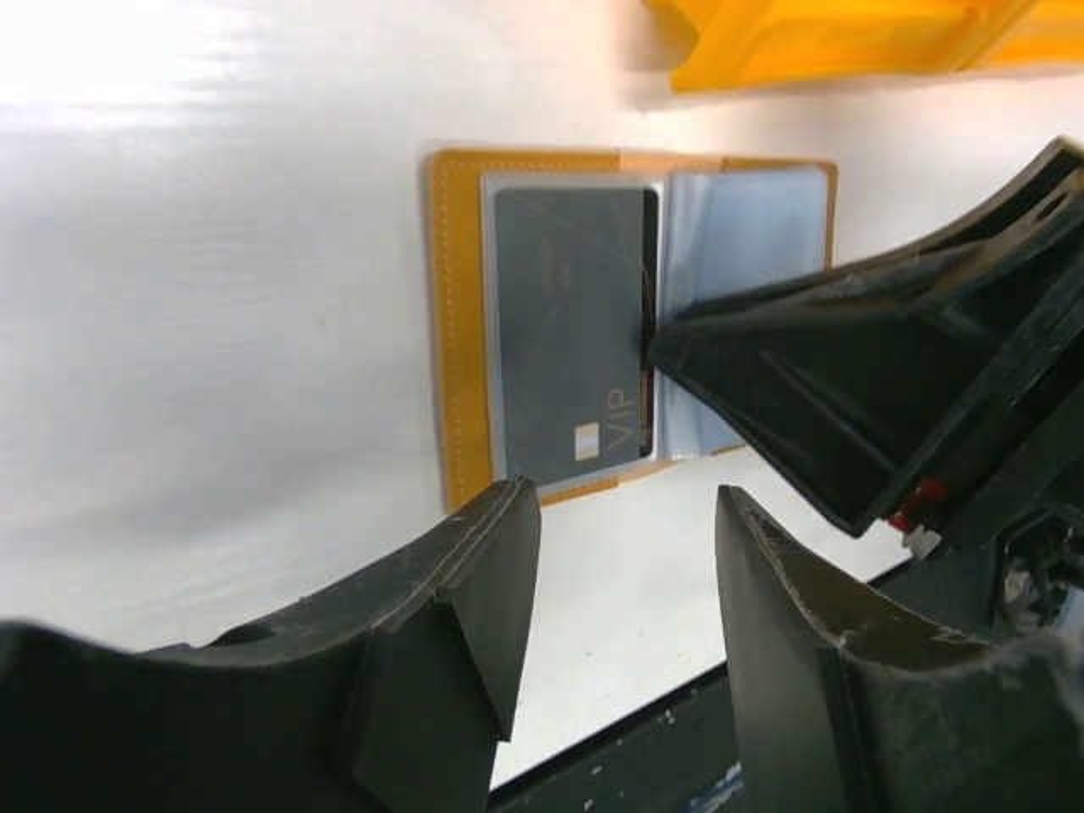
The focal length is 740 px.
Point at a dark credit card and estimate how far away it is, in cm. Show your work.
Position in the image: (575, 236)
Endpoints: (575, 190), (575, 476)
Size in pixels = 476 - 190 = 286 px
True size ≈ 8.4 cm
Depth = focal length · true size / size in pixels = 740 · 8.4 / 286 = 21.7 cm
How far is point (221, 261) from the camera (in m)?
0.16
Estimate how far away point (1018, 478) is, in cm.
16.9
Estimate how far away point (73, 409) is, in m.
0.15
